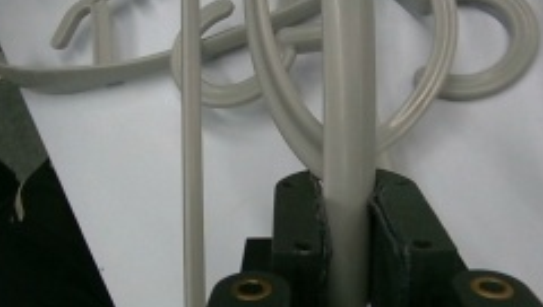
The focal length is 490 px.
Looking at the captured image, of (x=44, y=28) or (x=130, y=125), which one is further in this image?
(x=44, y=28)

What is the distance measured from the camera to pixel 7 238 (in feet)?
1.060

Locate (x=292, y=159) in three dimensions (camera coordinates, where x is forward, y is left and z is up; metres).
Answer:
(0.226, -0.010, -0.003)

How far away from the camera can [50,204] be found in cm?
36.7

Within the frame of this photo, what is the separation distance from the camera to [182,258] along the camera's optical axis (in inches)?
8.63

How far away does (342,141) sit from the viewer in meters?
0.106

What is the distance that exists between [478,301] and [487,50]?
7.19 inches

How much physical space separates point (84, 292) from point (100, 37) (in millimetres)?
149

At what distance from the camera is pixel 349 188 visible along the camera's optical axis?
103 millimetres

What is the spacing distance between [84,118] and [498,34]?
8.41 inches

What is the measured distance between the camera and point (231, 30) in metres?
0.254

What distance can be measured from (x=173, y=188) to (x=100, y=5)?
125mm

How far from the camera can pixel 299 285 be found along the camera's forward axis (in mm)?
79

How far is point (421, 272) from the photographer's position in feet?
0.251

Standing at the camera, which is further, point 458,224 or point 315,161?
point 458,224

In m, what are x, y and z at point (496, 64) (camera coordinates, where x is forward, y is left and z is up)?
(0.214, -0.099, 0.039)

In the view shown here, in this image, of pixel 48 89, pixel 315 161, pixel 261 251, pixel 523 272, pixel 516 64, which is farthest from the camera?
pixel 48 89

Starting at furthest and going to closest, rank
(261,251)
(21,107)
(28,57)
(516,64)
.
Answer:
(21,107)
(28,57)
(516,64)
(261,251)

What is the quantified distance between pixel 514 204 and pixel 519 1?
9.8 cm

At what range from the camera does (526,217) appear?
185 millimetres

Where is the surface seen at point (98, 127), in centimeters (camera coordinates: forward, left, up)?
(26.6, 9.1, 1.3)

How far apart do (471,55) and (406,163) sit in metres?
0.061

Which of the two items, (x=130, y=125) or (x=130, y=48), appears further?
(x=130, y=48)
